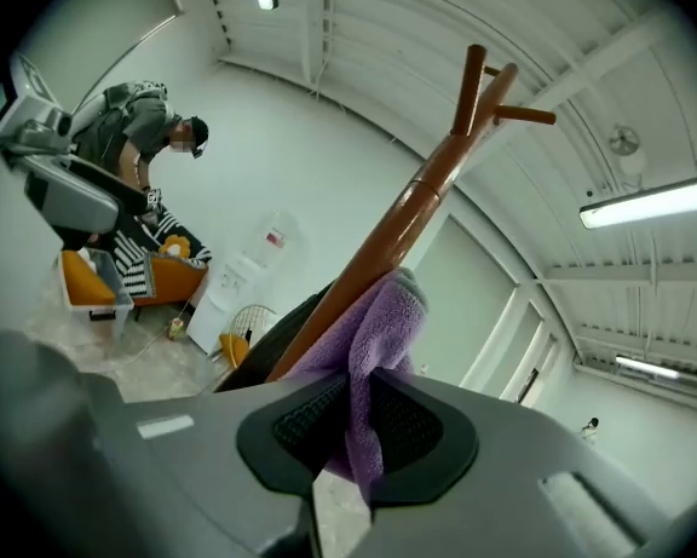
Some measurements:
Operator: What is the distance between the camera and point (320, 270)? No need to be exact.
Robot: approx. 1.6 m
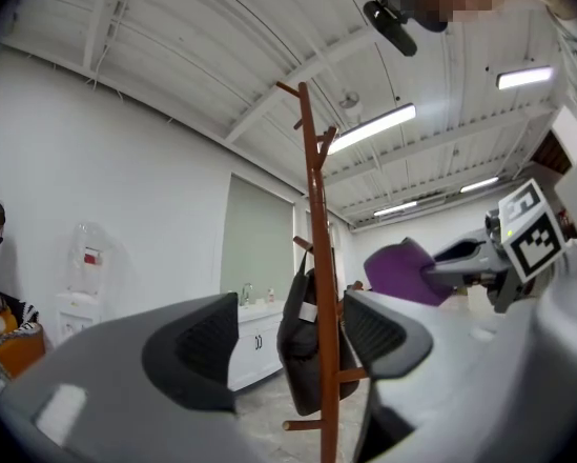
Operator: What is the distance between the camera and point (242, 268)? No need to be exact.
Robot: approx. 1.8 m
